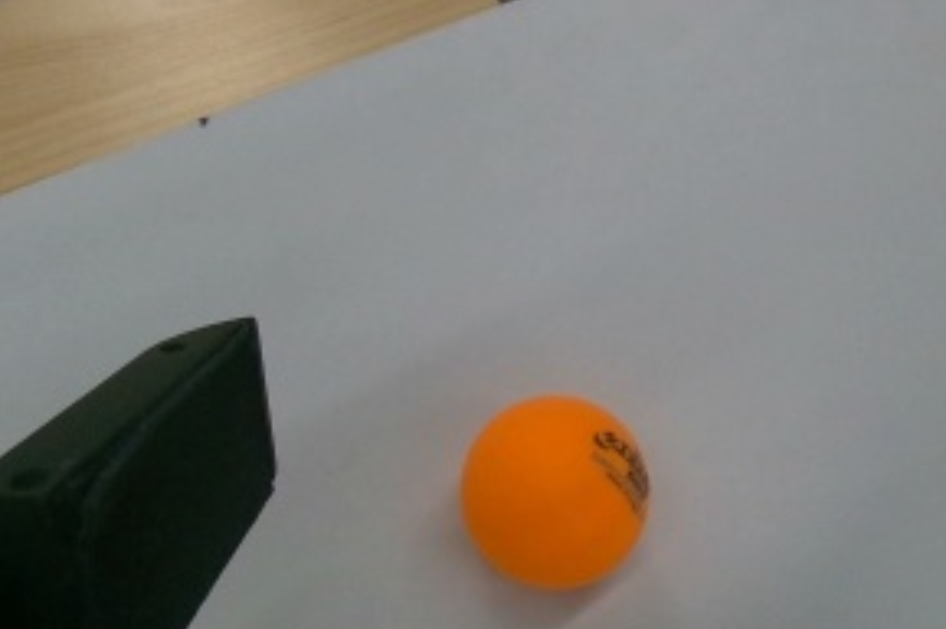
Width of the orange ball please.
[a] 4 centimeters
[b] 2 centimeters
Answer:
a
